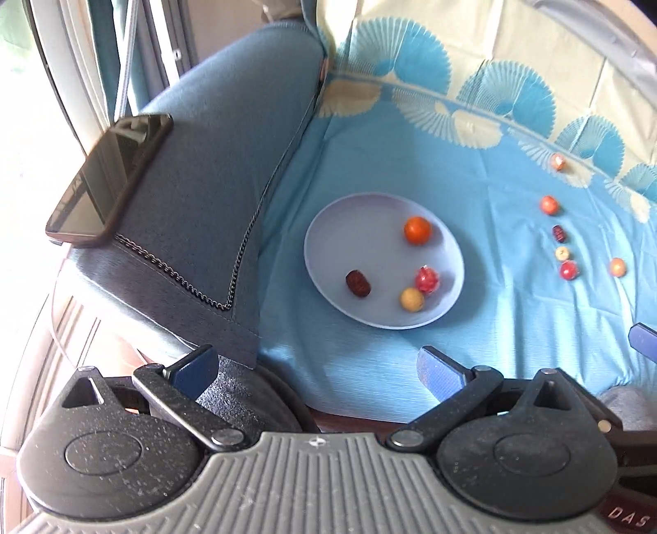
closest between the blue cloth at (411, 156) and the dark phone at (108, 177): the dark phone
the grey-blue sofa armrest at (214, 173) depth estimate: 26.7 cm
nearest pick (the spot at (273, 248), the spot at (443, 214)): the spot at (273, 248)
spatial distance the grey-blue sofa armrest at (214, 173) to the blue cloth at (411, 156): 35.8 cm
Euclidean distance the spot at (340, 22) to the spot at (479, 306): 60.2 cm
distance between the spot at (443, 214) and the dark phone at (108, 177): 42.4 cm
